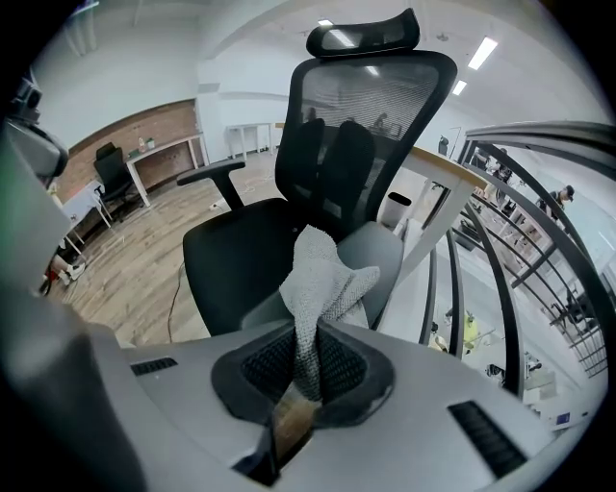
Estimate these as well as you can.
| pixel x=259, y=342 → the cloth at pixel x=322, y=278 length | 6 cm. |
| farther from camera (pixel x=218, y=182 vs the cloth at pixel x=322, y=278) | Pixel x=218, y=182. |
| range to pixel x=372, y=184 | 32 cm. |
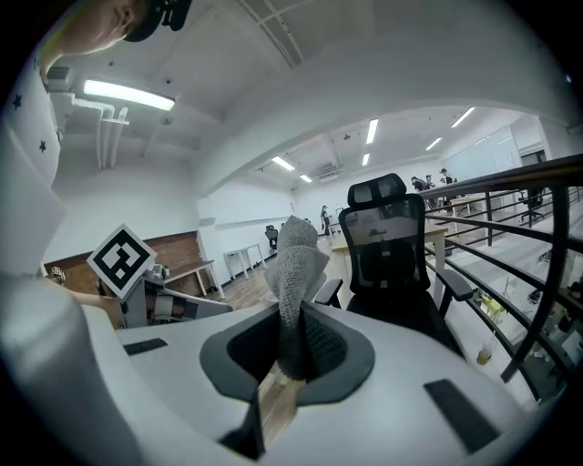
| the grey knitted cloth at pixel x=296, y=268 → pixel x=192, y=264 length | 295 cm. |
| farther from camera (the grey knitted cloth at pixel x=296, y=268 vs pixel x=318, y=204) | Pixel x=318, y=204. |
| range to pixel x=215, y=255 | 286 cm. |
